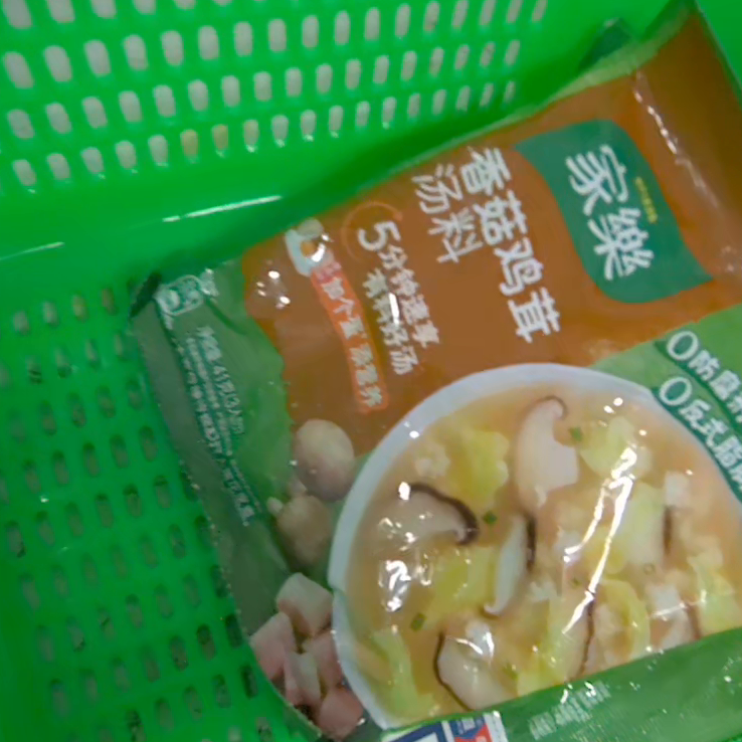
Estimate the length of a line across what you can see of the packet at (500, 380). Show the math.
Real span ≈ 11.8 cm
Opposite edges: (396, 175), (642, 657)
Span in the image = √((642 − 396)² + (657 − 175)²) = 541 px
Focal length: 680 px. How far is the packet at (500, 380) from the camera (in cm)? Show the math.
Depth = focal length × real span ÷ span in the image = 680 × 11.8 ÷ 541 = 14.8 cm
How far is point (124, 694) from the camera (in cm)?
15.5
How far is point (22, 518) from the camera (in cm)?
15.5
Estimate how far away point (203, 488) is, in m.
0.157
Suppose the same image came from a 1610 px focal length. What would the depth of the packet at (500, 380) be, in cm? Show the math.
Depth = focal length × real span ÷ span in the image = 1610 × 11.8 ÷ 541 = 35.1 cm
